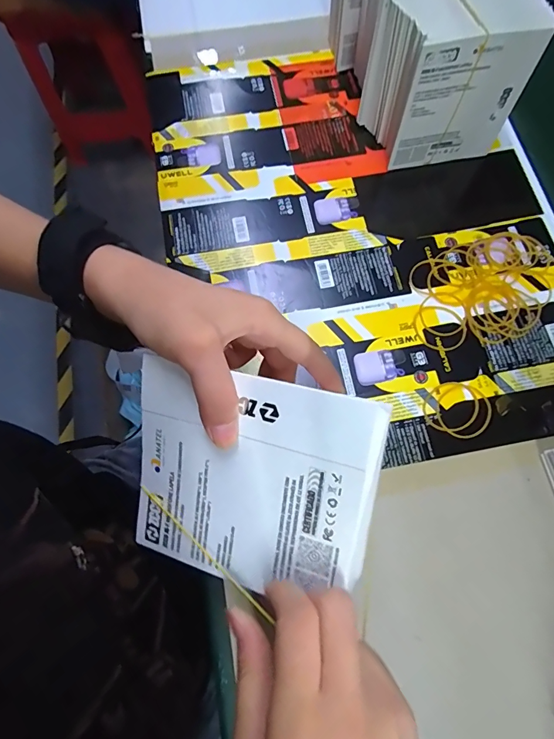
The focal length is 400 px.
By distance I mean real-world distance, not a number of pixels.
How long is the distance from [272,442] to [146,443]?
0.08 meters

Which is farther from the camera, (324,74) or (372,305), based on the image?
(324,74)

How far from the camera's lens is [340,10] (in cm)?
43.4

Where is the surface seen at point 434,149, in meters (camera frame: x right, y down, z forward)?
(0.165, -0.231, 0.417)

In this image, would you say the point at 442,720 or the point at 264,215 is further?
the point at 264,215

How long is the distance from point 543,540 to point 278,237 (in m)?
0.36

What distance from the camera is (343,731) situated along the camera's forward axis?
13.7cm

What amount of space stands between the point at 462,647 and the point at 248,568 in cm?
23.5

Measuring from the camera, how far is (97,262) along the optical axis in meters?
0.20

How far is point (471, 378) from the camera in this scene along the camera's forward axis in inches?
14.04

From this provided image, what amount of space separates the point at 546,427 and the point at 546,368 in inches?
2.16

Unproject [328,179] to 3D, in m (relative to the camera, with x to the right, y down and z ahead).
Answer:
(0.055, -0.205, 0.431)

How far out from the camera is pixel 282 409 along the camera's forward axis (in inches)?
7.15

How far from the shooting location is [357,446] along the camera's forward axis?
0.558 feet

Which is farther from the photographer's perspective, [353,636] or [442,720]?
[442,720]

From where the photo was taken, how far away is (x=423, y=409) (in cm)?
34.9

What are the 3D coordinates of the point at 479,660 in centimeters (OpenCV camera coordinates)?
(16.1, 23.1, 31.2)

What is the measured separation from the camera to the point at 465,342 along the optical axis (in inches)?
14.40

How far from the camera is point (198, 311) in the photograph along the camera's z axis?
0.18 metres

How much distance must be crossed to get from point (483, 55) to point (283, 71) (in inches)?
9.31

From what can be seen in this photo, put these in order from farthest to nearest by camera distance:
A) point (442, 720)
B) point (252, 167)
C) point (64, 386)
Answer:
point (64, 386) > point (252, 167) > point (442, 720)

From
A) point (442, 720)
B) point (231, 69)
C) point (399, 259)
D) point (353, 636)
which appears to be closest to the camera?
point (353, 636)

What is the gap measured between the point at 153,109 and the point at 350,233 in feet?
1.01
